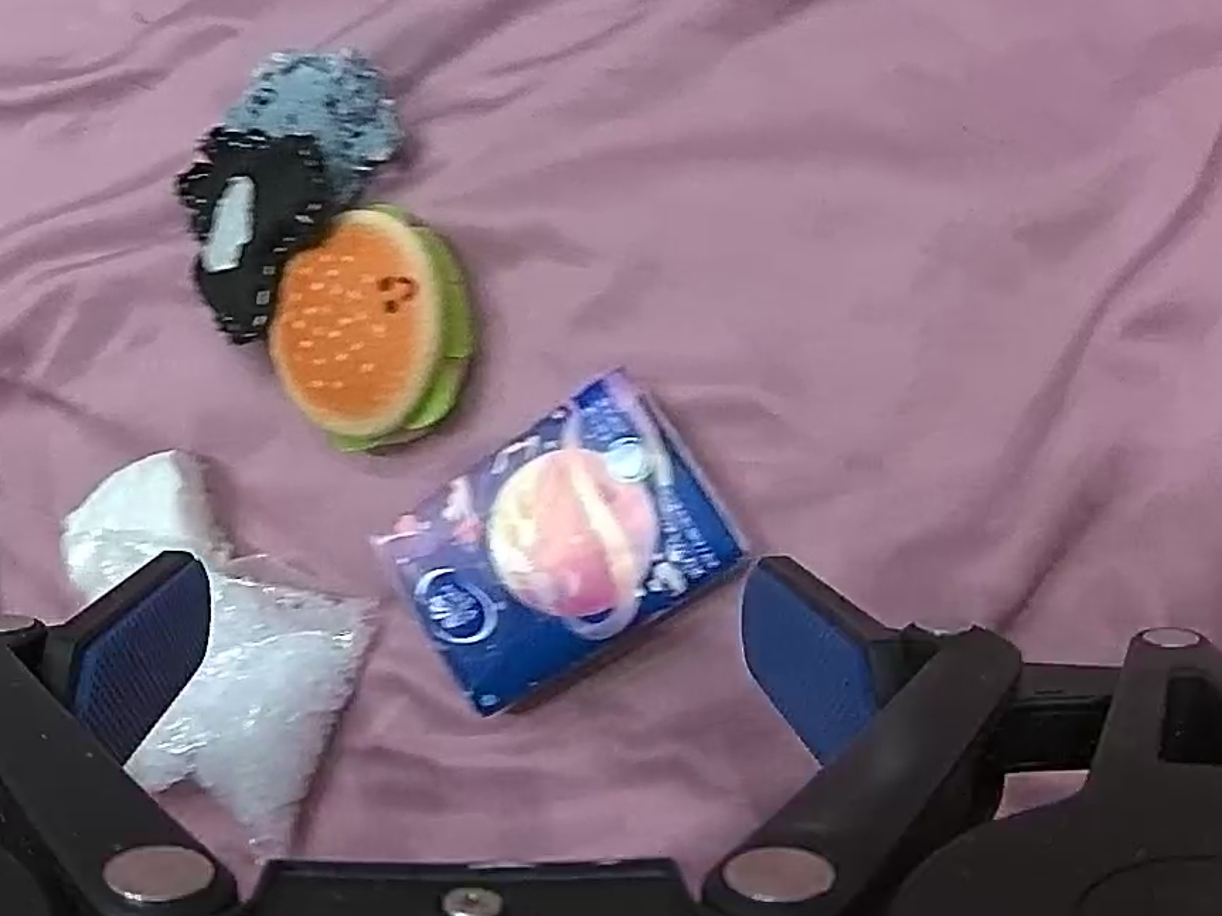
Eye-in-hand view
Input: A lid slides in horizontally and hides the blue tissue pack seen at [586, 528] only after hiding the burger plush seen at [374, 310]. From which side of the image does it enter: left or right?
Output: left
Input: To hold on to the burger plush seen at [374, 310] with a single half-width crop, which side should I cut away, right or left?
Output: right
